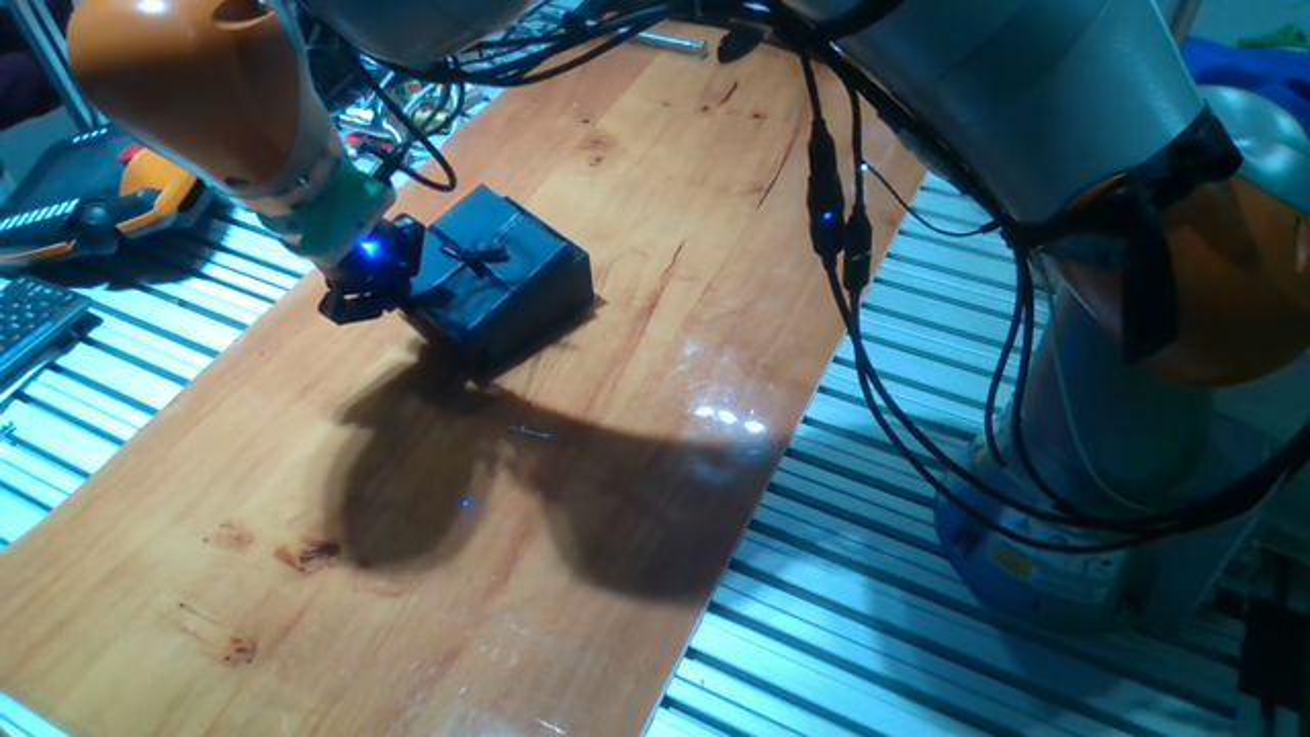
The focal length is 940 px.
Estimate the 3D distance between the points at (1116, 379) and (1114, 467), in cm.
6.2
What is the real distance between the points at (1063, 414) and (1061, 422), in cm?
0.6
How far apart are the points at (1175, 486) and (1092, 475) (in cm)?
5.5
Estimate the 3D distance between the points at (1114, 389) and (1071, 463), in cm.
5.9
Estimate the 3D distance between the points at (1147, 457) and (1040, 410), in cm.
7.5
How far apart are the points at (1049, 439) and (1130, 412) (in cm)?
5.6
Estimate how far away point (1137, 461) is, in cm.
65.0
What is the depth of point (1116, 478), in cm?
65.5
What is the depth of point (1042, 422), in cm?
68.2
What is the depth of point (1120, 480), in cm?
65.5
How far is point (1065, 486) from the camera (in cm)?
68.0
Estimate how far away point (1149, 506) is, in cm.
66.3
